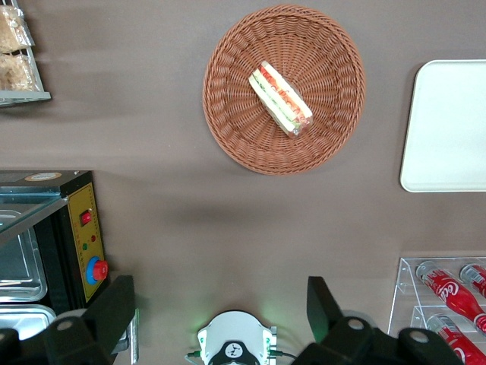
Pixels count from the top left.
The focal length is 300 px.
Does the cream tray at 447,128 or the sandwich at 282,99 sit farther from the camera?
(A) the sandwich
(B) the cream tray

(B) the cream tray

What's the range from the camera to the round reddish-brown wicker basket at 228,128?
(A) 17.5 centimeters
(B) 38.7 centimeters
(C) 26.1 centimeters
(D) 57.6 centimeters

(D) 57.6 centimeters

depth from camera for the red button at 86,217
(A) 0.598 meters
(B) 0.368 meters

(A) 0.598 meters

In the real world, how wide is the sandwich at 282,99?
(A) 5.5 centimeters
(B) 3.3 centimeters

(A) 5.5 centimeters

